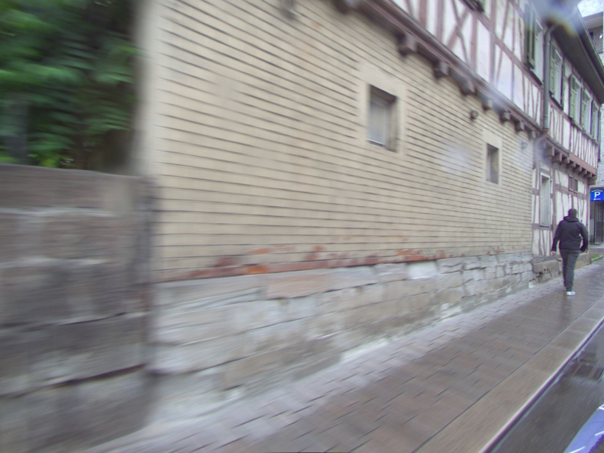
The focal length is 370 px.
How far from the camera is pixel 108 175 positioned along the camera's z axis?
2331 millimetres

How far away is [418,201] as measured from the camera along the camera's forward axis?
4.87 metres

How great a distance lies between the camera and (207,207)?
2.77 m

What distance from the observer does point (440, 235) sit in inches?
210

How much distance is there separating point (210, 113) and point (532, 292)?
743 cm

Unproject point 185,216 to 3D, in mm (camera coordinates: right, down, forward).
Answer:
(-815, -66, 2642)

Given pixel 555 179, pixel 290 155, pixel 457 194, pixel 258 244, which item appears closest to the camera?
pixel 258 244

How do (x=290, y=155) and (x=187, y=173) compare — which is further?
(x=290, y=155)

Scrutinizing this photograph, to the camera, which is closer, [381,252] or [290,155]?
[290,155]

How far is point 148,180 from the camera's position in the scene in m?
2.54

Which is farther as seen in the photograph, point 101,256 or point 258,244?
point 258,244

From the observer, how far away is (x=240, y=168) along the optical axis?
296 cm

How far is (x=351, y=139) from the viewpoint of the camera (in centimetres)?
389

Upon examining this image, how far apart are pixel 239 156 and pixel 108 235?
1.10m

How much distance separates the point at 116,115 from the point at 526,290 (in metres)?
8.00

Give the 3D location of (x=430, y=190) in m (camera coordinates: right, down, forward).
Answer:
(1.77, -0.47, 5.11)

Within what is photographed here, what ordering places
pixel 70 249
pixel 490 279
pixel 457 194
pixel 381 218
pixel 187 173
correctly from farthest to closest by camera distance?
pixel 490 279 > pixel 457 194 > pixel 381 218 > pixel 187 173 > pixel 70 249

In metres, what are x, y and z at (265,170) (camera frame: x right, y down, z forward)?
(-0.30, -0.45, 3.13)

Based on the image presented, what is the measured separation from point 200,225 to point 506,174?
6581mm

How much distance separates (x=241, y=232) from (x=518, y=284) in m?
6.86

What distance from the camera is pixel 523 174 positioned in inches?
316

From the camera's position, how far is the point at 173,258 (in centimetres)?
256

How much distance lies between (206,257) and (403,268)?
267 centimetres
